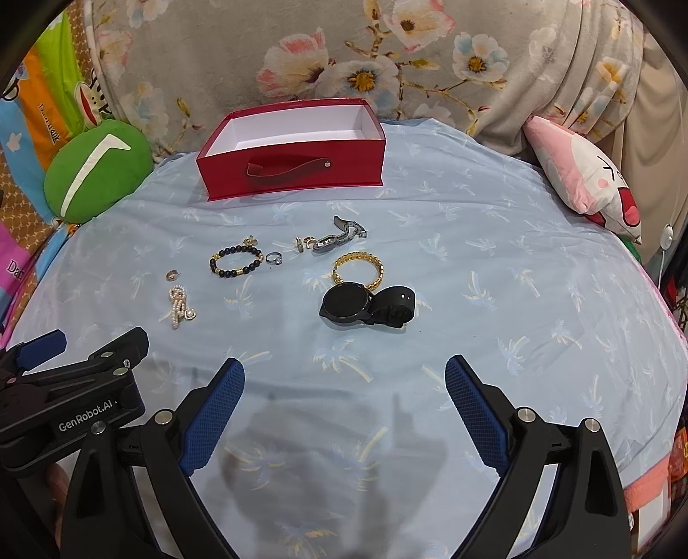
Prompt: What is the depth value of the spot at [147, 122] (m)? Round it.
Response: It's roughly 0.49 m from the lens.

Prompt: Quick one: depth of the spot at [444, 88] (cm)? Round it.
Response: It's 52 cm away.

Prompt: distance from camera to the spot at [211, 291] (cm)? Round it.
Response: The spot at [211, 291] sits about 28 cm away.

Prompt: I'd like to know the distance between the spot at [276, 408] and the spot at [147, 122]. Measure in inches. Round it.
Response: About 33 in, straight-line.

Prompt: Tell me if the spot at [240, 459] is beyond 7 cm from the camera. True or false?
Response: true

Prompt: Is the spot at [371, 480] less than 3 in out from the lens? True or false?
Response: false

